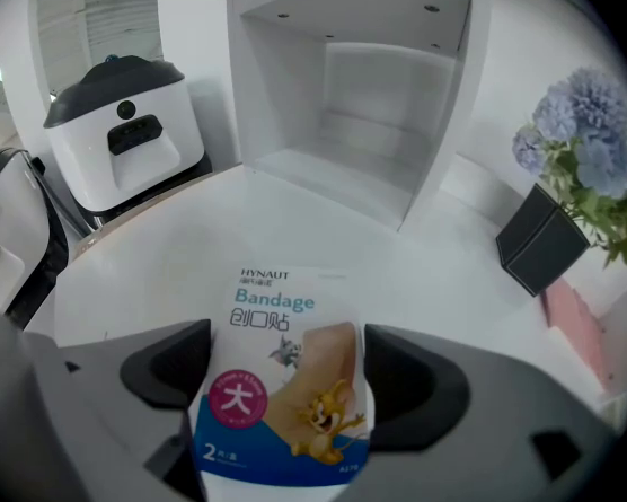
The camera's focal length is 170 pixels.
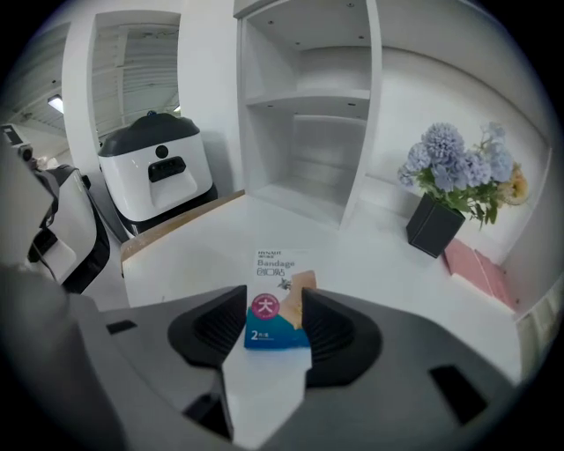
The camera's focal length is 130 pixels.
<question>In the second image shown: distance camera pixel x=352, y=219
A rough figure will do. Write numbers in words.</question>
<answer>thirty centimetres</answer>
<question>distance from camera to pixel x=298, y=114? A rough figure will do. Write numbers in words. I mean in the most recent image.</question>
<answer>thirty-nine centimetres</answer>
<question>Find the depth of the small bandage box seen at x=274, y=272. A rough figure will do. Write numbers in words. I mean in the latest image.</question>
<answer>nineteen centimetres</answer>
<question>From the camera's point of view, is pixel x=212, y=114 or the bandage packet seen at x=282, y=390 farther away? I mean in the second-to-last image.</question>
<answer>pixel x=212, y=114</answer>
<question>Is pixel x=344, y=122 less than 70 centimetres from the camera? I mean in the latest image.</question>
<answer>yes</answer>
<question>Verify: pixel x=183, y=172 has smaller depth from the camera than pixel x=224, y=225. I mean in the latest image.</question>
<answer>no</answer>
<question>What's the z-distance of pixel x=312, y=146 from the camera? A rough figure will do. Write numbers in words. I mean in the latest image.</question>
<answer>forty-three centimetres</answer>
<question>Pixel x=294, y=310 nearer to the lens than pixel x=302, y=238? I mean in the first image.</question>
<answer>yes</answer>
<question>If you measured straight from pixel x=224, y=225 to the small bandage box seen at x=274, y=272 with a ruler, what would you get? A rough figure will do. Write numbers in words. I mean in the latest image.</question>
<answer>sixteen centimetres</answer>
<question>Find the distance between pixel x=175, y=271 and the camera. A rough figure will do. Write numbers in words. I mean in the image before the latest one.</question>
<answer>twelve centimetres</answer>
